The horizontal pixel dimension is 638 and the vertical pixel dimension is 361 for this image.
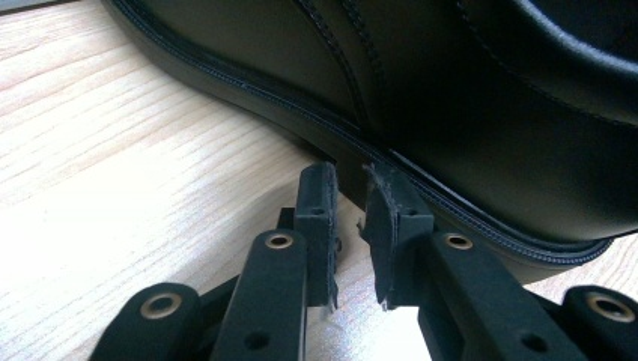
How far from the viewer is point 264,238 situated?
0.073 m

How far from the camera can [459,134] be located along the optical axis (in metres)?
0.103

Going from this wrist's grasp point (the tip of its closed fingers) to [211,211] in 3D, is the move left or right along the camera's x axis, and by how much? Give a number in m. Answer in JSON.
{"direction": "left", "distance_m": 0.051}

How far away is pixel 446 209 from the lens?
4.16 inches

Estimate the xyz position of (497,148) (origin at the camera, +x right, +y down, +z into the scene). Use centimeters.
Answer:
(5.5, -1.0, 10.0)

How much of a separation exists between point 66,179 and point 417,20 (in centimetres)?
12.7

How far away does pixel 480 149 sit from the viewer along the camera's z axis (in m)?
0.103

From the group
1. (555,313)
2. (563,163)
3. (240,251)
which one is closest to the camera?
(555,313)

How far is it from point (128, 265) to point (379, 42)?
0.356 ft

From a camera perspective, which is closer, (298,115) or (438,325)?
(438,325)

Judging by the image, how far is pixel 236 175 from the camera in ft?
0.438

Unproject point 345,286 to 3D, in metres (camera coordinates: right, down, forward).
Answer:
(0.011, 0.043, 0.134)

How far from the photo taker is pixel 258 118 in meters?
0.149

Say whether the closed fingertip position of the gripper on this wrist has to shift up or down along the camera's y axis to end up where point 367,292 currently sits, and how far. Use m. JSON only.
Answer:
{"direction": "down", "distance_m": 0.039}

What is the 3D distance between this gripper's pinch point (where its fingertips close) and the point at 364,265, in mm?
33

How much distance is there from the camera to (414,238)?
0.077m

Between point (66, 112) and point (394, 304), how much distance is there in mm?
138

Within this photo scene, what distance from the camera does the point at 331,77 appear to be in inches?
4.52

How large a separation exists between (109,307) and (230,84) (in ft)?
0.300

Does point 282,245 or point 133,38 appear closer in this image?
point 282,245

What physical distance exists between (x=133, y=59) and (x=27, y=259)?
0.090m

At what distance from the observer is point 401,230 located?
77 mm

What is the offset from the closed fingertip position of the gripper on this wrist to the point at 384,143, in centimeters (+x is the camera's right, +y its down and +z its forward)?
(1.2, -2.0, -0.4)

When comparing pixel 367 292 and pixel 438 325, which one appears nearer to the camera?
pixel 438 325

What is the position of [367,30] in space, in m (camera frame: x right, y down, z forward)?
(0.014, -0.043, 0.094)

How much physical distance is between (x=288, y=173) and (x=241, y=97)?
3.7cm

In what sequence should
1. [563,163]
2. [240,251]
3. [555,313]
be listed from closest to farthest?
[555,313] → [563,163] → [240,251]
